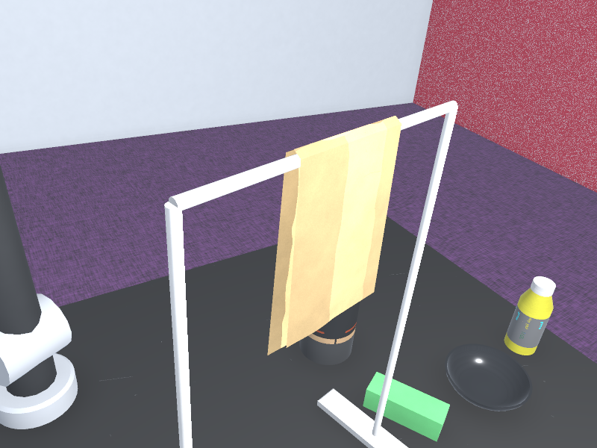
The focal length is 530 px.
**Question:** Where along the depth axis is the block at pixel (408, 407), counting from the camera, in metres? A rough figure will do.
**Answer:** Approximately 0.64 meters.

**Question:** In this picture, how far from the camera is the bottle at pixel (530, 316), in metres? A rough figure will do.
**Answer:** 0.74 meters, roughly.

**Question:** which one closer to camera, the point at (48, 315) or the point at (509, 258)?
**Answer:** Looks like the point at (48, 315).

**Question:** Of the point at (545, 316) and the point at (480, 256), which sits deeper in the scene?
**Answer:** It's the point at (480, 256).

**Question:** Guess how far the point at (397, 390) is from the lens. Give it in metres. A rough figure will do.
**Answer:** 0.66 meters or so.

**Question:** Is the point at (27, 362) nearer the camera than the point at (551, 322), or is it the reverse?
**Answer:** The point at (27, 362) is in front.

